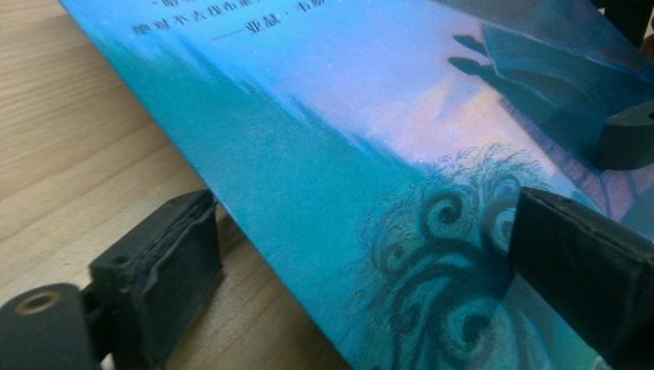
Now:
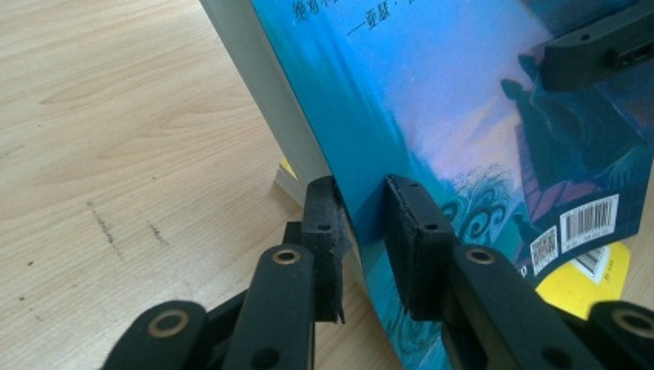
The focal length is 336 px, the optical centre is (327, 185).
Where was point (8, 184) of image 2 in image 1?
out of view
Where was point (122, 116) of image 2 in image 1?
out of view
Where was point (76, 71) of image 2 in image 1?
out of view
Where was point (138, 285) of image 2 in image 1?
out of view
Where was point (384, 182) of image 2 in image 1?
moved
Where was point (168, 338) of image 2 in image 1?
on the gripper
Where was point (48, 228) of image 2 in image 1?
out of view
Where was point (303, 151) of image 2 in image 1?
moved
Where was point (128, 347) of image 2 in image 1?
on the gripper
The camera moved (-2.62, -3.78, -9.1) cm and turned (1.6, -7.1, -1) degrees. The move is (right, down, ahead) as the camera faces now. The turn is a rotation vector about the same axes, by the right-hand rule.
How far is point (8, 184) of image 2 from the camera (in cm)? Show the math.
In image 1: out of view, so can't triangulate
Depth by eye ≈ 18.7 cm
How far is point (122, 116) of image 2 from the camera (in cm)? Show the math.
In image 1: out of view, so can't triangulate
Depth by eye ≈ 22.2 cm
